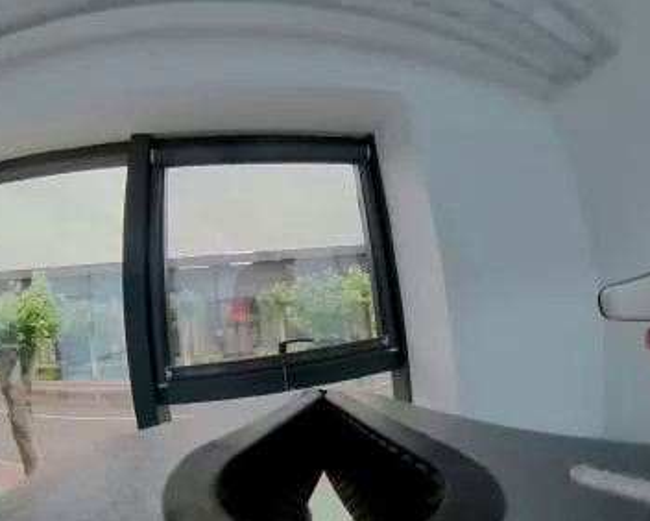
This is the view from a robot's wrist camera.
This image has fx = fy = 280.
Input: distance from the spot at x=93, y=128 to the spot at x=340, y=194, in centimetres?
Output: approx 93.5 centimetres
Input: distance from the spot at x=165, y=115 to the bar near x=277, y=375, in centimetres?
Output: approx 92.4 centimetres
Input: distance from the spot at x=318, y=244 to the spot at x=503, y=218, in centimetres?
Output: approx 66.3 centimetres
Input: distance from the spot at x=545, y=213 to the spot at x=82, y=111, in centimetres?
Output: approx 170.9 centimetres
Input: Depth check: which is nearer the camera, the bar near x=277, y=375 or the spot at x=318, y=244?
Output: Looks like the bar near x=277, y=375.
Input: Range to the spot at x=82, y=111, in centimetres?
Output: It's 63.3 centimetres away.
